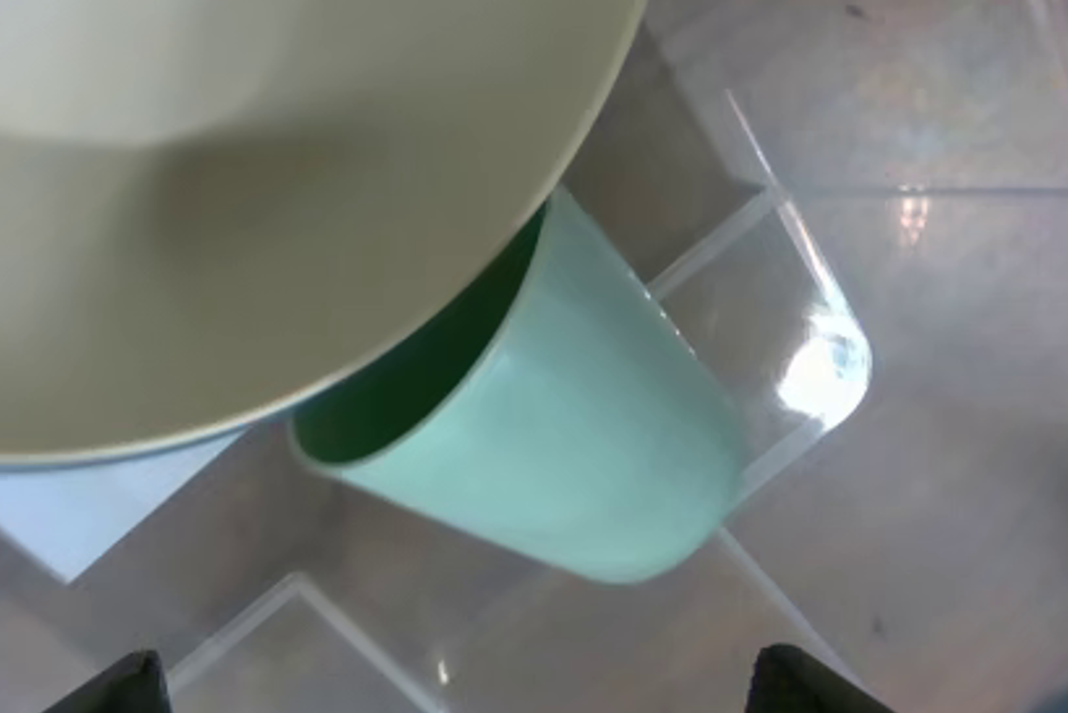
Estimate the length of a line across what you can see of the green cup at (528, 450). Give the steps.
Actual span: about 6.3 cm
Opposite edges: (445, 521), (675, 328)
Span in the image = sqrt((675 - 445)^2 + (521 - 328)^2) = 300 px
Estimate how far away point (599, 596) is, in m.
0.270
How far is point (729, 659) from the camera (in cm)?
29.3
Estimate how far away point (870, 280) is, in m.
0.258
